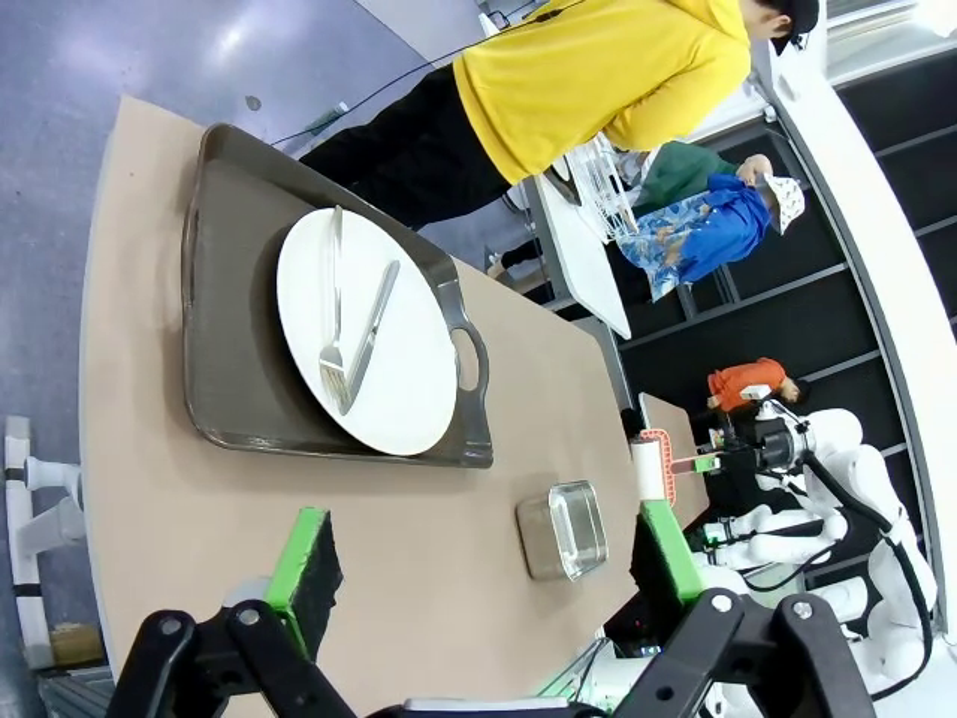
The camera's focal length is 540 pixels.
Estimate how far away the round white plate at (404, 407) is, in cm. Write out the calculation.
Real size ≈ 25.0 cm
Edge pixels: (307, 215), (424, 450)
Size in pixels = sqrt((424 - 307)^2 + (450 - 215)^2) = 263 px
Distance = focal length * real size / size in pixels = 540 * 25.0 / 263 = 51.3 cm
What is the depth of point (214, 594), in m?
0.306
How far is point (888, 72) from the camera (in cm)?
315.0
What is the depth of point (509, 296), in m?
0.912
